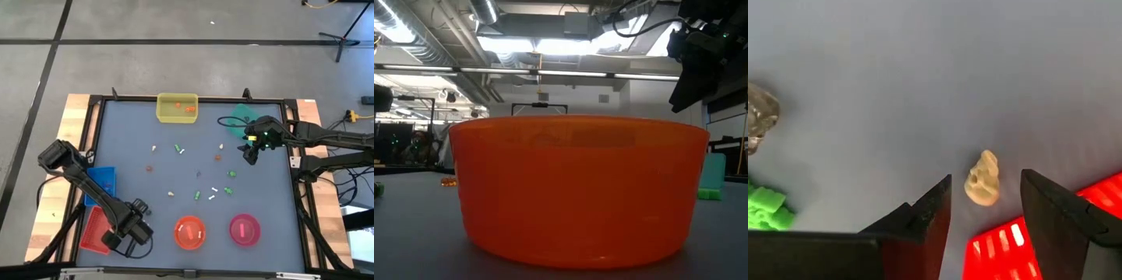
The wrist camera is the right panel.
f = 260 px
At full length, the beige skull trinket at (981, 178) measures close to twenty-two millimetres.
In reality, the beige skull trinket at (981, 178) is fourteen millimetres wide.
